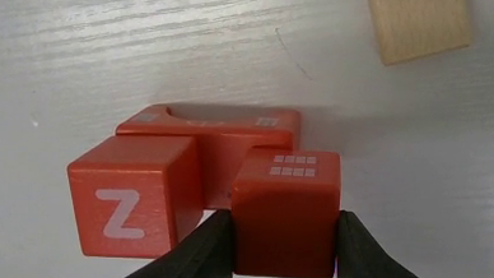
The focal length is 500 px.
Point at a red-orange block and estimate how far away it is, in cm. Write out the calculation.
Location: (135, 188)
Edge pixels: (73, 197), (201, 197)
Size in pixels = 201 - 73 = 128 px
Real size ≈ 3.8 cm
Depth = focal length · real size / size in pixels = 500 · 3.8 / 128 = 14.8 cm
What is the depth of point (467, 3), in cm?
17.0
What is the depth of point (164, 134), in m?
0.163
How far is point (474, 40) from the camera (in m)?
0.174
